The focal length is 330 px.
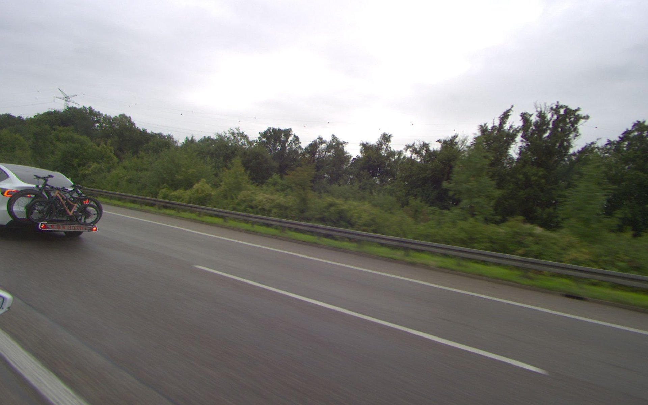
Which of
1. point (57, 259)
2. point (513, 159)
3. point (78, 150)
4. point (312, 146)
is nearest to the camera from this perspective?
point (57, 259)

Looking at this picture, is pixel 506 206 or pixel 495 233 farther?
pixel 506 206

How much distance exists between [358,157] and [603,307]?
72.4 metres

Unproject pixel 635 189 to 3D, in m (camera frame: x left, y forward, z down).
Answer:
(-38.24, 41.10, -2.65)

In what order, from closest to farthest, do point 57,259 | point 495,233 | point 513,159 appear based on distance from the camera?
point 57,259
point 495,233
point 513,159

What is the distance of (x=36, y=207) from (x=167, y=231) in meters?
6.17

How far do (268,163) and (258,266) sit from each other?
52.3 metres

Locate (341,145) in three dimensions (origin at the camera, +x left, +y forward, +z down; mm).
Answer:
(-3461, 71990, -13736)

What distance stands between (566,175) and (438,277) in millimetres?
45566

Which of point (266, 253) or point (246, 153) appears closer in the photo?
point (266, 253)

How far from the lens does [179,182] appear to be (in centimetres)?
2806

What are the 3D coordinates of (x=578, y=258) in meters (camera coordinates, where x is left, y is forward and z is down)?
(-9.63, 12.65, 1.70)

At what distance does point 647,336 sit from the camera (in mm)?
6050

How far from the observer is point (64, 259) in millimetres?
6168

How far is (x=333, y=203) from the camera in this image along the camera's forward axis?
62.0 feet

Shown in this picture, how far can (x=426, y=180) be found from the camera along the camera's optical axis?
56854mm

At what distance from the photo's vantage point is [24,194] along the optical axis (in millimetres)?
6230

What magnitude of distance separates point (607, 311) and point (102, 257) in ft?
36.5

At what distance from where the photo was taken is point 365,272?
9.01 m

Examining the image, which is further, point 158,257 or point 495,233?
point 495,233

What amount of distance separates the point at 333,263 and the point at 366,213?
8326mm

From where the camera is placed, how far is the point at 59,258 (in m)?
5.33

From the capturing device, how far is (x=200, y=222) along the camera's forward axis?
17445mm
